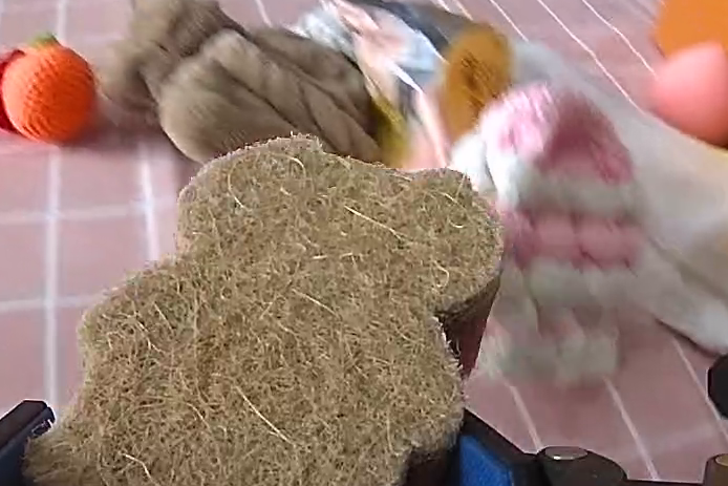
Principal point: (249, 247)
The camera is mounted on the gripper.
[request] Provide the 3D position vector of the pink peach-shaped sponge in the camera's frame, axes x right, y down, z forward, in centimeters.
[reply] (23.6, -7.1, 35.7)
